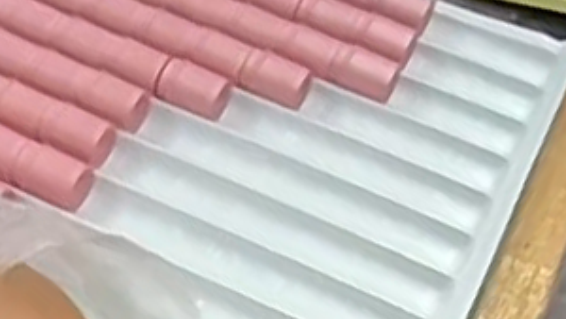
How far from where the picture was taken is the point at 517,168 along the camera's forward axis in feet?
1.963

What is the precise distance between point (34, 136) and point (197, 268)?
114mm

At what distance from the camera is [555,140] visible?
607mm

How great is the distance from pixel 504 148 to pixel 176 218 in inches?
7.19

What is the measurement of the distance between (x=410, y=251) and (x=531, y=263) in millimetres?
57

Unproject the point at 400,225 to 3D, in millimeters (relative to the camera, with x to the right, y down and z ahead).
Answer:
(58, 33, 576)

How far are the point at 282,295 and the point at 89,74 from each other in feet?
0.543

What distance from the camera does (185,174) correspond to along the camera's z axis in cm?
58.5

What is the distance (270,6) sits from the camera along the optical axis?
0.660 m

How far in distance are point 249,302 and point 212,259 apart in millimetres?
31

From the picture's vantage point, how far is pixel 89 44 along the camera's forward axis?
0.623 m

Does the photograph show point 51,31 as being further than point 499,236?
Yes

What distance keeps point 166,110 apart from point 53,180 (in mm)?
78

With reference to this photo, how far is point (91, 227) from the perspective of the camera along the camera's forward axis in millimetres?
552

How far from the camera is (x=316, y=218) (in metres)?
0.574

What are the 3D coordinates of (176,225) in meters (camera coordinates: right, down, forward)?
(-0.052, 0.032, 0.560)

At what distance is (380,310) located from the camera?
21.27 inches

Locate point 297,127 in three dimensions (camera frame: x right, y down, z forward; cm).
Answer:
(0.7, -1.7, 61.3)

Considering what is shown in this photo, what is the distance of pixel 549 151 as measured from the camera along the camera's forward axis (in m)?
0.601
